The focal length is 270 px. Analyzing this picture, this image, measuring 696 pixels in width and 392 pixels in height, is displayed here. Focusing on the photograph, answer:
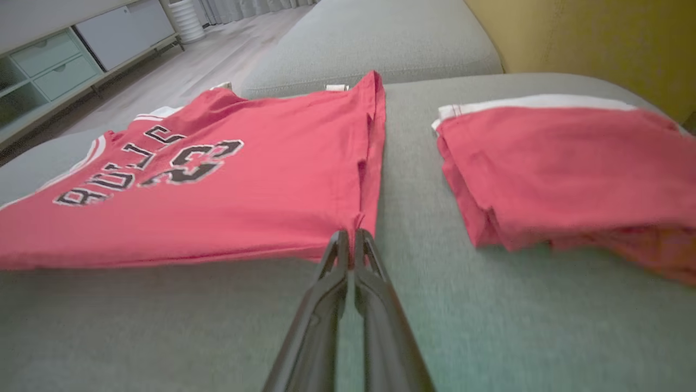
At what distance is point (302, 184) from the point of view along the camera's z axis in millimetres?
203

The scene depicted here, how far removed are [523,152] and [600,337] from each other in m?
0.110

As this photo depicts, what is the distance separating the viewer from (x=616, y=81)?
399 mm

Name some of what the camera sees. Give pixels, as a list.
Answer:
- garment (355, 221)

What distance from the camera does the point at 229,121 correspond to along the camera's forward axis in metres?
0.320

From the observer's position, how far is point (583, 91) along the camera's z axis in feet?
0.964

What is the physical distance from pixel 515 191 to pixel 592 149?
0.060m

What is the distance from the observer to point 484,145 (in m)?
0.183

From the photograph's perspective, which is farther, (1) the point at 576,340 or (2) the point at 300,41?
(2) the point at 300,41

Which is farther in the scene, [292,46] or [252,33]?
[252,33]

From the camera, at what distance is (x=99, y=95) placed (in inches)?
76.75

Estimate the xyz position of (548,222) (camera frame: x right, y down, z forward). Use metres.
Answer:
(0.099, 0.003, 0.130)

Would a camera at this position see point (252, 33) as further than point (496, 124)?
Yes

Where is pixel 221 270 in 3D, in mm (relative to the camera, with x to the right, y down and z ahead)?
(-91, 38, 191)

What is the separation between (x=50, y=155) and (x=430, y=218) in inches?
22.66

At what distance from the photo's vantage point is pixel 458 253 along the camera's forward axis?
0.561ft

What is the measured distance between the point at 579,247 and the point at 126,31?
2987 millimetres

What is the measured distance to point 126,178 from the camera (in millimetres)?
257
